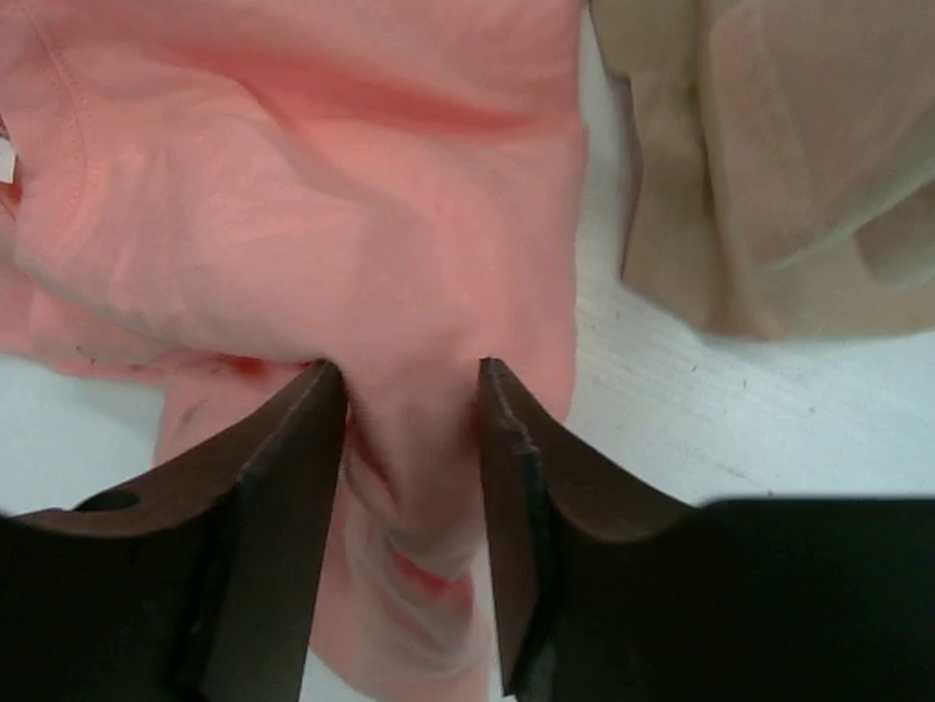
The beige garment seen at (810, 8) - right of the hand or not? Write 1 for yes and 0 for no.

1

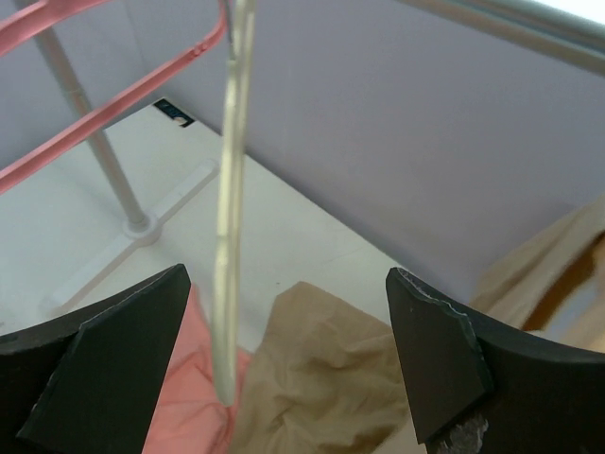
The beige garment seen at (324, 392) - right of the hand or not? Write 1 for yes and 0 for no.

1

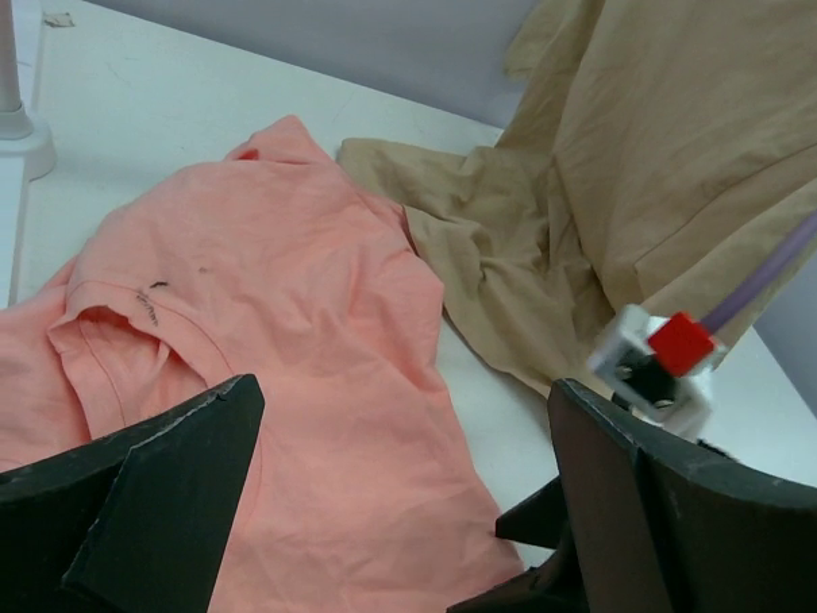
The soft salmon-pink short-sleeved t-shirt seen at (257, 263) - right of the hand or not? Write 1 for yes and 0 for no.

0

